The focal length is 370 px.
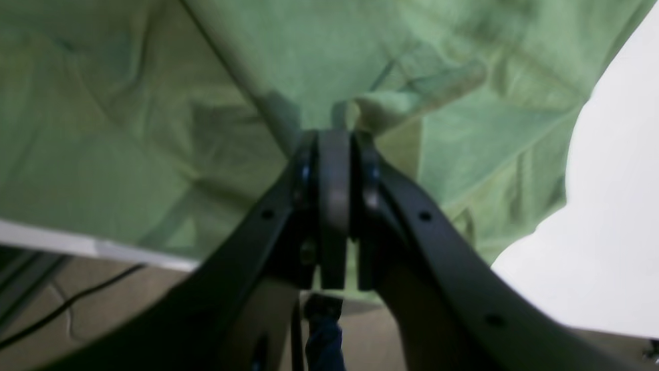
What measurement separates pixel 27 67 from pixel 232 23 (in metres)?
0.092

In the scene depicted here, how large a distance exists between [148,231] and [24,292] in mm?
208

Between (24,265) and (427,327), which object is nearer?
(427,327)

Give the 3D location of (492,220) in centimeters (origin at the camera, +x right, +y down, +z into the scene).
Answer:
(10.4, 2.3, 23.0)

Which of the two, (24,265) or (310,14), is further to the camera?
(24,265)

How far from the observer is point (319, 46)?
0.166 meters

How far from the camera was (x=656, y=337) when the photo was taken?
0.308 metres

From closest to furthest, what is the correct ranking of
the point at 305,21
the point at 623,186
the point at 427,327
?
the point at 427,327 < the point at 305,21 < the point at 623,186

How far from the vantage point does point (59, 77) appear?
0.167 meters

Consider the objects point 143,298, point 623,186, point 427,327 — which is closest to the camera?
point 427,327

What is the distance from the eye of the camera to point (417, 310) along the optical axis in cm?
7.4

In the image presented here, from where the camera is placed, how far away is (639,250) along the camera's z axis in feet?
0.860

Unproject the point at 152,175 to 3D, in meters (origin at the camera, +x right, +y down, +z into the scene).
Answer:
(-0.089, -0.005, 0.188)

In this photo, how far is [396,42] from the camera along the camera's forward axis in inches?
6.76

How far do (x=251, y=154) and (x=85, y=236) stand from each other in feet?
0.330

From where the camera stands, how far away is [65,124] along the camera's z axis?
6.89 inches

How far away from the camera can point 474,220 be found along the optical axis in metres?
0.225

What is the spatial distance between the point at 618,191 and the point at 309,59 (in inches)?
8.81

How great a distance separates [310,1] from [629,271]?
300 millimetres

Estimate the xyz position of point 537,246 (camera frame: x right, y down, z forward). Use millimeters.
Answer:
(143, 42, 247)

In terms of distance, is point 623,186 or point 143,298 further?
point 143,298

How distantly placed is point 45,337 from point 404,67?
4.487 ft

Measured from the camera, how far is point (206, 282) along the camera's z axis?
6.5 cm
